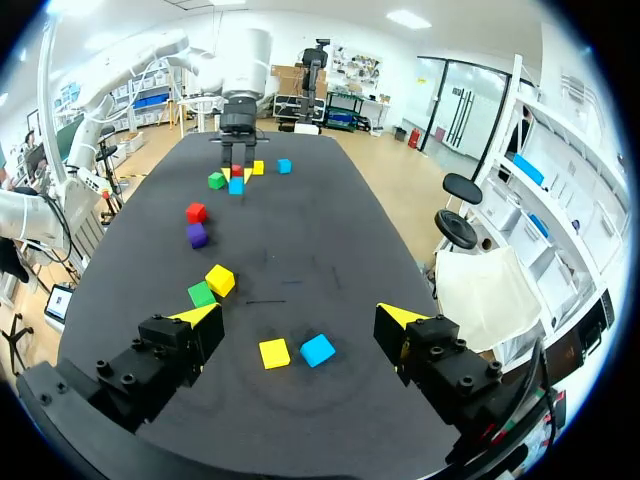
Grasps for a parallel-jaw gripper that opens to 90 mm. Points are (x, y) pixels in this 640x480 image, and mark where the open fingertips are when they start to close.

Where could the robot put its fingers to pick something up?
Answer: [[297, 363], [332, 343]]

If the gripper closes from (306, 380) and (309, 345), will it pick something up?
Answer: No

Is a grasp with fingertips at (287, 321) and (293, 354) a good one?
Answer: No

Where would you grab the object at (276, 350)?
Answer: [[254, 359], [294, 352]]

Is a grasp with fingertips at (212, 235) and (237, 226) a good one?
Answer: No

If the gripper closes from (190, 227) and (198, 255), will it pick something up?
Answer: Yes

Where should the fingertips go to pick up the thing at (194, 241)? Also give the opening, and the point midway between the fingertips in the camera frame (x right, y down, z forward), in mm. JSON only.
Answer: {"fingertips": [[185, 244], [210, 234]], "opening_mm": 53, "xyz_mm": [-196, 13, 347]}

